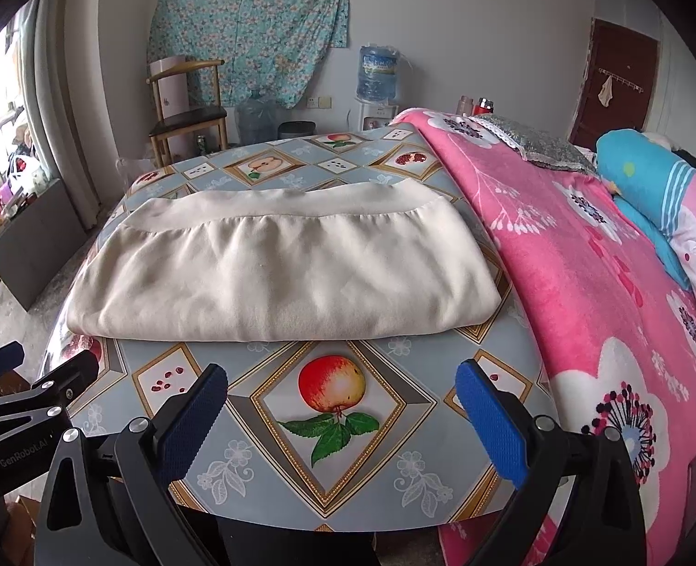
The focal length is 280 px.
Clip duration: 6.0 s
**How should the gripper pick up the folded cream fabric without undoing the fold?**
Grip all the layers together near an edge and lift slowly, keeping it level.

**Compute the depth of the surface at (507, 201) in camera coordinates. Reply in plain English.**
Close to 0.425 m.

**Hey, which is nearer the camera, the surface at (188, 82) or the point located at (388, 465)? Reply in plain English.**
The point located at (388, 465), by the look of it.

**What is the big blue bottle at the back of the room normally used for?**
It normally holds drinking water for a water dispenser.

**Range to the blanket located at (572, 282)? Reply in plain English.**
I'd estimate 0.290 m.

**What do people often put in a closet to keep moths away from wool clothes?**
Cedar blocks or mothballs

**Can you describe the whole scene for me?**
A folded cream piece of fabric lies on a table with a fruit-patterned cover, with gripper jaws in the foreground. To the right is a bed with a pink floral blanket. A wooden chair, a water bottle and a blue floral cloth are at the back of the room.

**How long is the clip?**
6.0 s

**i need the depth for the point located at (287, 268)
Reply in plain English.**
Looks like 0.278 m.

